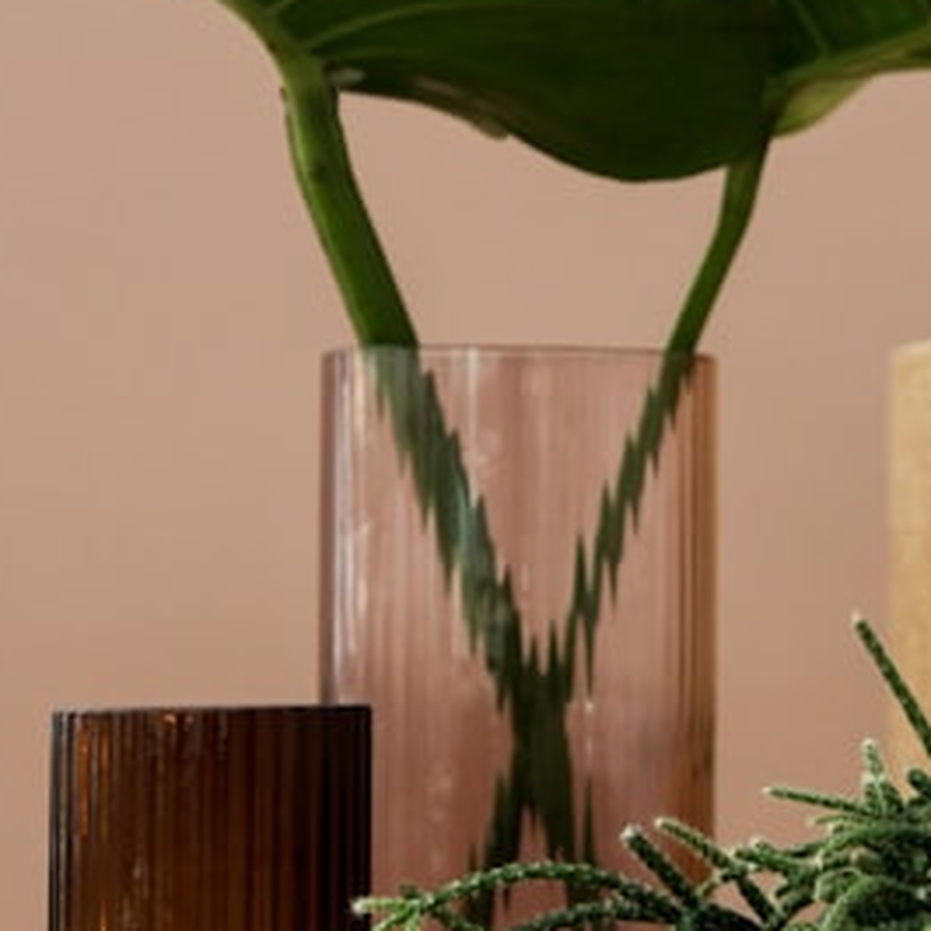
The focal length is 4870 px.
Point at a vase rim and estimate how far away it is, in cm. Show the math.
Position in the image: (519, 351)
Edges: (327, 348), (708, 355)
Size in pixels = sqrt((708 - 327)^2 + (355 - 348)^2) = 381 px
True size: about 11.0 cm
Depth = focal length * true size / size in pixels = 4870 * 11.0 / 381 = 140.6 cm
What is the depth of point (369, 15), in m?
1.42
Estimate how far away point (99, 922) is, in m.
1.28
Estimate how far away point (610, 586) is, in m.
1.40
